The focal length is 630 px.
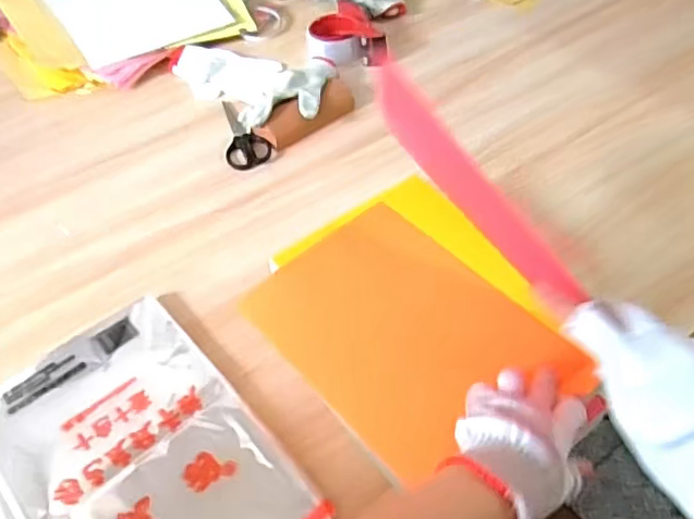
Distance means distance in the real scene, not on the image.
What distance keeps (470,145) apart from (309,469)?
527mm

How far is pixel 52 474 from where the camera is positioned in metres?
0.602

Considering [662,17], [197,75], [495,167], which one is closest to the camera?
[495,167]

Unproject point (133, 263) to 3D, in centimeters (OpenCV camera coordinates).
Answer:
(-27.1, 0.6, 79.4)

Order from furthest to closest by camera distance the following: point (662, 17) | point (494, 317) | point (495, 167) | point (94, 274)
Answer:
point (662, 17) > point (495, 167) > point (94, 274) > point (494, 317)

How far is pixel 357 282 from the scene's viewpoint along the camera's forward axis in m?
0.653

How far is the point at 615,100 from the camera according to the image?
101.5cm

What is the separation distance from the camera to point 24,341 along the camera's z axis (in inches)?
27.81

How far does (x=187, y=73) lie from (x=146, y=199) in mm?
277

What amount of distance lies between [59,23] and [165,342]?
27.16 inches

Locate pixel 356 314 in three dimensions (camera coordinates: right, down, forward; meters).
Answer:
(0.010, 0.057, 0.645)

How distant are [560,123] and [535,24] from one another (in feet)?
0.895

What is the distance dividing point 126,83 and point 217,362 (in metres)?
0.548

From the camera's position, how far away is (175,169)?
896mm

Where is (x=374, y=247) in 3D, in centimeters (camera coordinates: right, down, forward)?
(2.8, -1.2, 66.2)

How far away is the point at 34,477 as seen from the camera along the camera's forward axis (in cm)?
59.8

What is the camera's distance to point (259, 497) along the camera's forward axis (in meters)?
0.594

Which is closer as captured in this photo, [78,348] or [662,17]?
[78,348]

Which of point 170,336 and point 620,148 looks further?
point 620,148

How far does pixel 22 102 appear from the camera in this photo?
1.003 meters

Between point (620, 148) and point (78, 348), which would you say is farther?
point (620, 148)

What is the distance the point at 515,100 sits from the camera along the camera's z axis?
100.0 cm

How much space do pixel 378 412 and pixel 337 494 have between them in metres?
0.086
